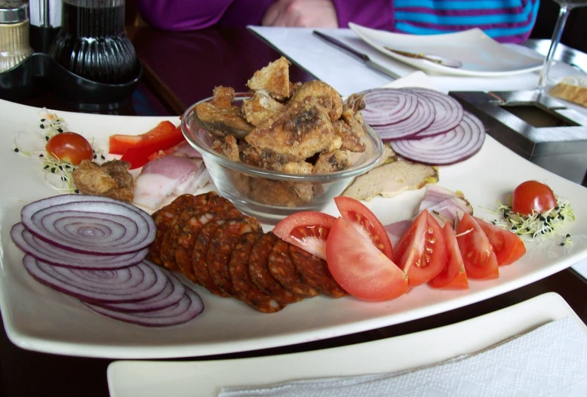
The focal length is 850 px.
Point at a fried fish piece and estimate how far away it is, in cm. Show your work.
Pixel: (296, 131)
Endpoints: (244, 137), (332, 127)
Size in pixels = √((332 − 244)² + (137 − 127)²) = 89 px
Real size ≈ 5.2 cm
Depth = focal length × real size / size in pixels = 850 × 5.2 / 89 = 49.7 cm
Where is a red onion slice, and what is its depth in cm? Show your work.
Pixel: (101, 281)
Endpoints: (27, 270), (164, 287)
Size in pixels = √((164 − 27)² + (287 − 270)²) = 138 px
Real size ≈ 7.0 cm
Depth = focal length × real size / size in pixels = 850 × 7.0 / 138 = 43.1 cm
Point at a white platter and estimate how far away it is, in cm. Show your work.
Pixel: (453, 48)
Endpoints: (348, 26), (540, 66)
Size in pixels = √((540 − 348)² + (66 − 26)²) = 196 px
Real size ≈ 22.1 cm
Depth = focal length × real size / size in pixels = 850 × 22.1 / 196 = 95.8 cm
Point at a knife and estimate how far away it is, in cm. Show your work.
Pixel: (358, 55)
Endpoints: (313, 31), (398, 78)
Size in pixels = √((398 − 313)² + (78 − 31)²) = 97 px
Real size ≈ 10.0 cm
Depth = focal length × real size / size in pixels = 850 × 10.0 / 97 = 87.6 cm
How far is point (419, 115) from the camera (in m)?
0.666
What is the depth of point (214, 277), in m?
0.448
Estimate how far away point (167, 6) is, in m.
0.927
